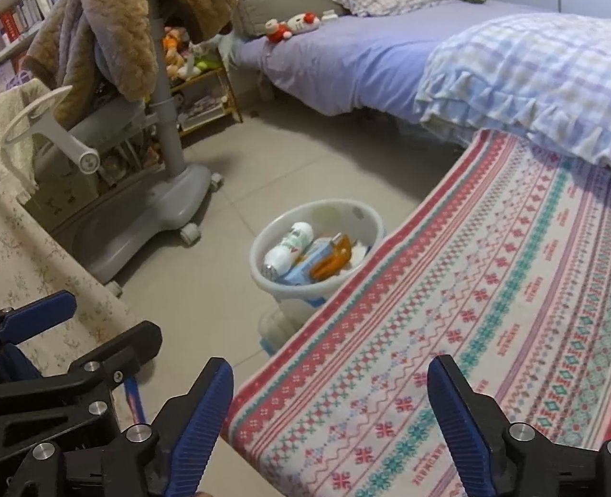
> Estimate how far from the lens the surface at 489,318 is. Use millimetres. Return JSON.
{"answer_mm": 312}
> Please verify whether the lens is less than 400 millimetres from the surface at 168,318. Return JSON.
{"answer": false}
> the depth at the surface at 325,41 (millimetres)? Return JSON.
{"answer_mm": 1117}
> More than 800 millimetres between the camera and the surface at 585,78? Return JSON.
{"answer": false}
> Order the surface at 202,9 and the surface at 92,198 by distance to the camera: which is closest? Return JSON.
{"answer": "surface at 202,9"}
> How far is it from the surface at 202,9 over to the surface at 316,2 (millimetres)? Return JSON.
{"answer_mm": 910}
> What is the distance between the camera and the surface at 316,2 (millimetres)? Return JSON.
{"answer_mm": 1516}
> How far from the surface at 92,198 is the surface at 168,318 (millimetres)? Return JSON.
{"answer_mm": 1049}
